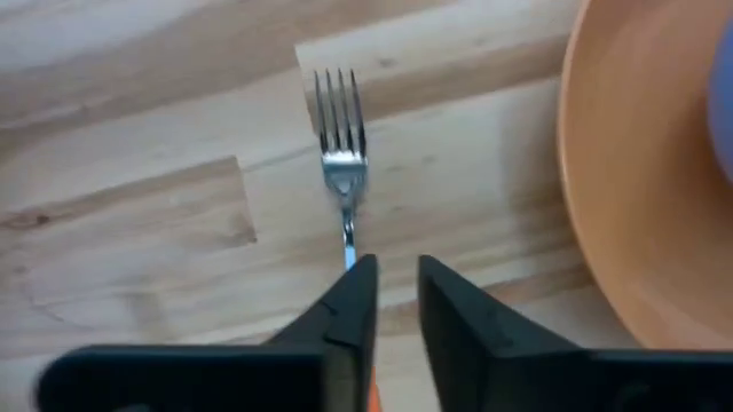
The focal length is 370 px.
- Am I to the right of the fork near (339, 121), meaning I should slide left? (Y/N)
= Y
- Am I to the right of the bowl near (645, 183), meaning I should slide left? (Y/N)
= N
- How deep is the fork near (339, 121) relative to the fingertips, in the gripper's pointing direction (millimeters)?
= 88
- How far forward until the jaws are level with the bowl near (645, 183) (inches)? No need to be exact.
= 3
